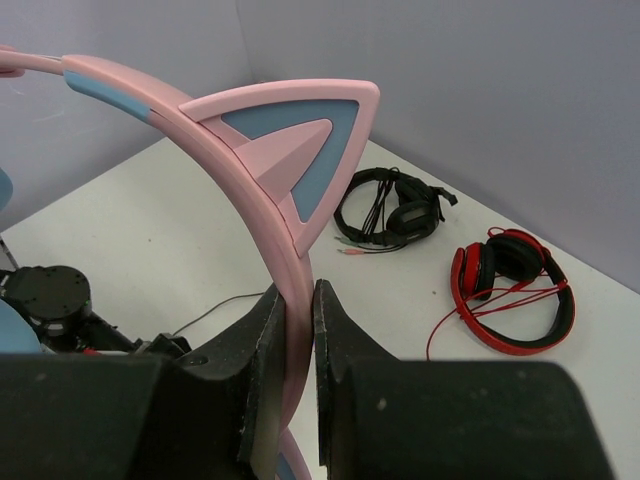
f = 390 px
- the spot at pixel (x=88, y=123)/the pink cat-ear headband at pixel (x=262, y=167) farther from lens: The spot at pixel (x=88, y=123).
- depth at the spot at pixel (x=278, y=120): 105 mm.
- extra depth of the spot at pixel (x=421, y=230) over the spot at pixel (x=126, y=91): 552 mm.
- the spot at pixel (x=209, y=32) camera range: 893 mm.
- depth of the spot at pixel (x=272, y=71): 979 mm.
